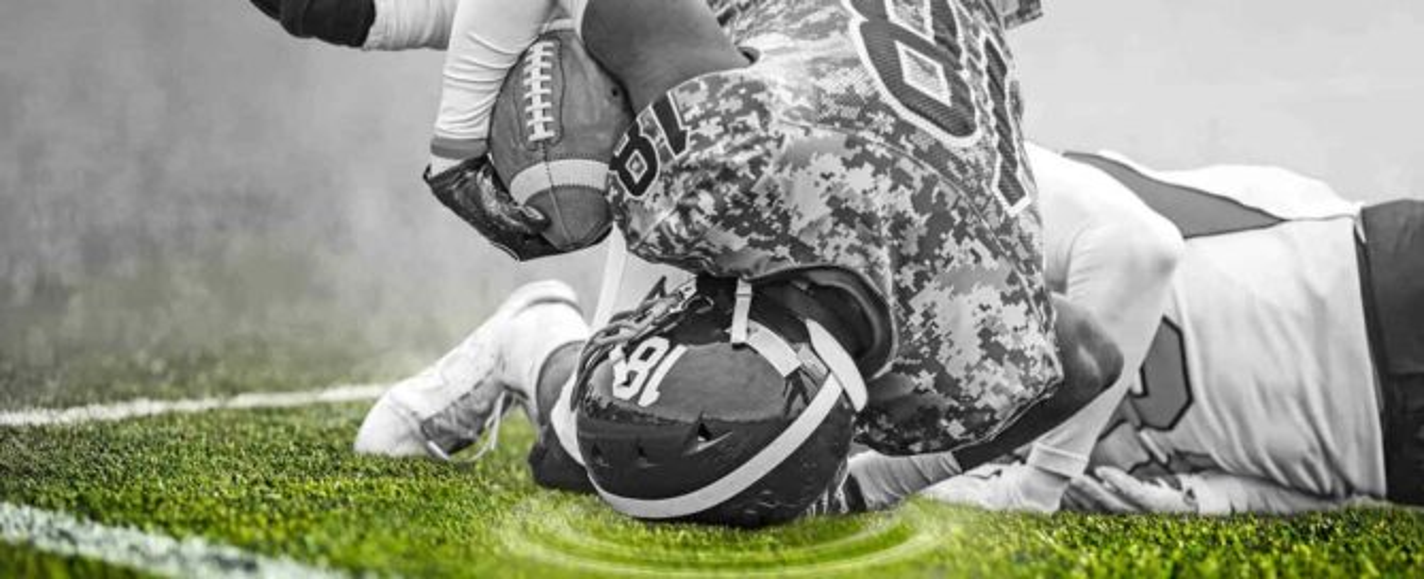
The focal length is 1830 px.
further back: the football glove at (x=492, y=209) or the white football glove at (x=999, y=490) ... the white football glove
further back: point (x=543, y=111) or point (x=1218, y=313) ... point (x=1218, y=313)
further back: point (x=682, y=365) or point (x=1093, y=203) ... point (x=1093, y=203)
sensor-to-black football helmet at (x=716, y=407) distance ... 6.2 feet
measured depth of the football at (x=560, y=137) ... 6.8 feet
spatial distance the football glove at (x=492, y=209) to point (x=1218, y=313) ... 3.6 feet
